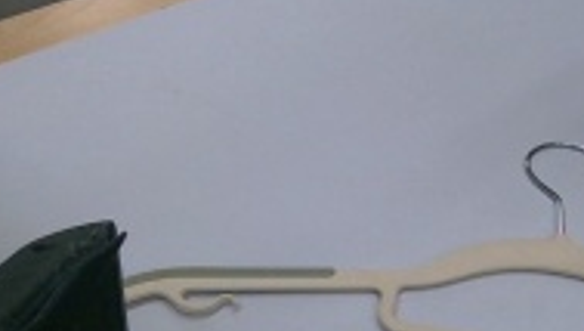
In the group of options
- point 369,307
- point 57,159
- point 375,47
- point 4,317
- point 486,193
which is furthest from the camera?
point 375,47

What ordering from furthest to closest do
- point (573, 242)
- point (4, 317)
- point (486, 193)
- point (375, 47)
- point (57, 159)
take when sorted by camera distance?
point (375, 47) → point (57, 159) → point (486, 193) → point (573, 242) → point (4, 317)

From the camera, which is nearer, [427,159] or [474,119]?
[427,159]

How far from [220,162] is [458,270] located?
0.139 m

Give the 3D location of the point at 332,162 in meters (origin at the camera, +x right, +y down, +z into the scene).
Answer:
(0.022, -0.001, 0.360)

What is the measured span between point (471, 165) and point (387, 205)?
0.057 m

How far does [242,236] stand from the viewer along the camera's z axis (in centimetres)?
32.0

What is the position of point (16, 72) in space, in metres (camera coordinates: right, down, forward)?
(-0.169, -0.056, 0.434)

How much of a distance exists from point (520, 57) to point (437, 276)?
207mm

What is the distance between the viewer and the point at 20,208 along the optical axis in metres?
0.339

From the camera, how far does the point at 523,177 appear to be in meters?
0.348

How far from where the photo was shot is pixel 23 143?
0.378m

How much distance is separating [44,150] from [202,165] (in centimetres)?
8.7

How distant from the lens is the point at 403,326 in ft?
0.902

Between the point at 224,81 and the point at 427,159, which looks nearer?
the point at 427,159

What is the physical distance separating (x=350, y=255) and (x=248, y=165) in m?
0.082

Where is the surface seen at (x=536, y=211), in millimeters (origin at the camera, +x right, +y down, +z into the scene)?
(123, 23, 327)

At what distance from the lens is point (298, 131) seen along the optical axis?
38.2 cm

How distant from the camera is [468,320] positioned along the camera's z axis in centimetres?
27.8

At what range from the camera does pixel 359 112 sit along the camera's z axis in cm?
39.4

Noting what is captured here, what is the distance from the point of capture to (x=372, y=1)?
1.645 feet

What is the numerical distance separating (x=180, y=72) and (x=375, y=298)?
21.0 cm

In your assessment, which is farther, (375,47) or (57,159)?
(375,47)
